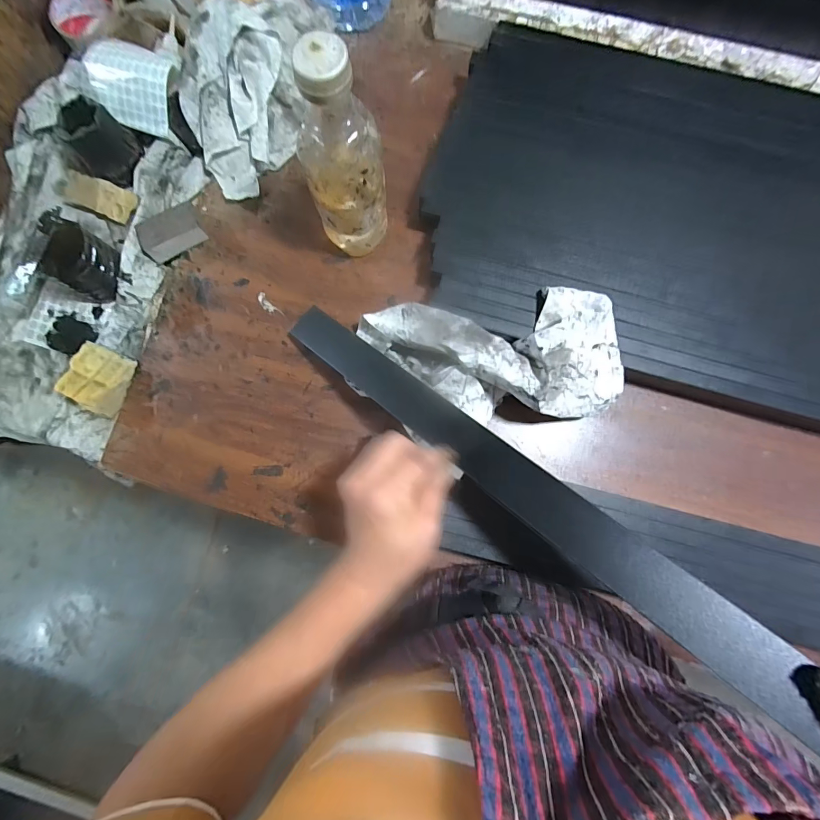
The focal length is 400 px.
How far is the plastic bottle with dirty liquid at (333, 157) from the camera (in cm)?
37.4
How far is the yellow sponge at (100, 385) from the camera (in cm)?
45.1
